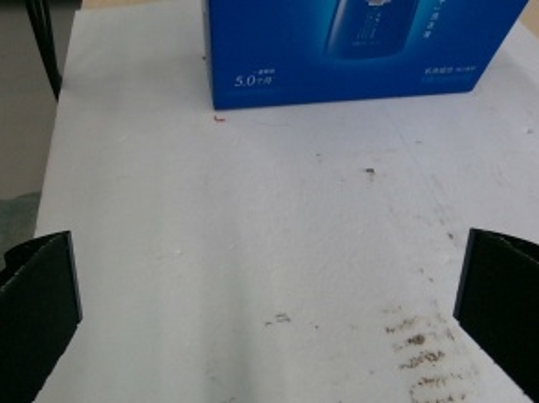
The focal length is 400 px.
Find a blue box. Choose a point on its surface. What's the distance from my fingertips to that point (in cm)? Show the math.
Where the fingertips would meet: at (254, 242), depth ≈ 11.2 cm
Blue box: at (297, 50), depth ≈ 31.6 cm
Ahead = object depth − fingertip depth = 31.6 − 11.2 = 20.4 cm
Right of the fingertips ≈ 5.1 cm
Down from the fingertips ≈ -14.1 cm
Total distance = √(ahead² + right² + down²) = √(20.4² + 5.1² + (-14.1)²) = 25.3 cm
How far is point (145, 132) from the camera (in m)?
0.347
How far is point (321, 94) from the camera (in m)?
0.355
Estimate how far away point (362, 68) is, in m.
0.337
